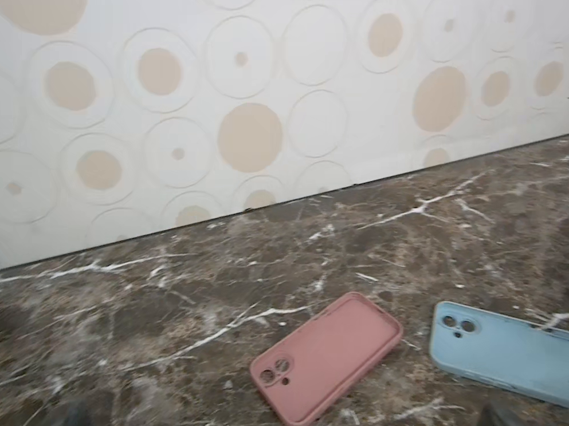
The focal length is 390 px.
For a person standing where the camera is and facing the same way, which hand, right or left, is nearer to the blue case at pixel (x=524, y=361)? Right
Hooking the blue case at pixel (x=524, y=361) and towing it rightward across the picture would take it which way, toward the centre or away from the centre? Away from the centre
